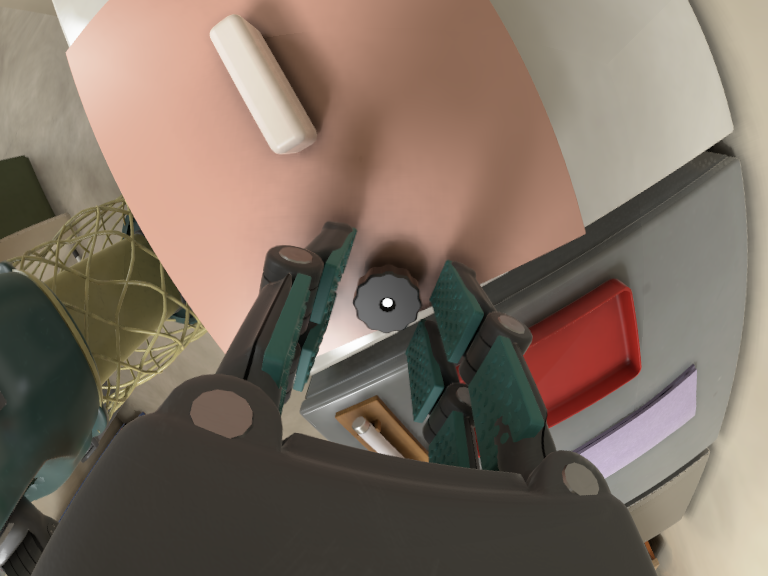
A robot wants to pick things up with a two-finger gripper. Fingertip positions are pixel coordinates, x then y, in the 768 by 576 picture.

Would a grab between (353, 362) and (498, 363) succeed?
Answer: No

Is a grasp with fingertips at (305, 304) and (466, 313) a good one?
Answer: Yes

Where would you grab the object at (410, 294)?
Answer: [[331, 290], [443, 290]]

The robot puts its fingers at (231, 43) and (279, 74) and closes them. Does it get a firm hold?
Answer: No

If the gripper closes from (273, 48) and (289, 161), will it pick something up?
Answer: No

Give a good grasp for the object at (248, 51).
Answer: [[235, 112], [311, 62]]

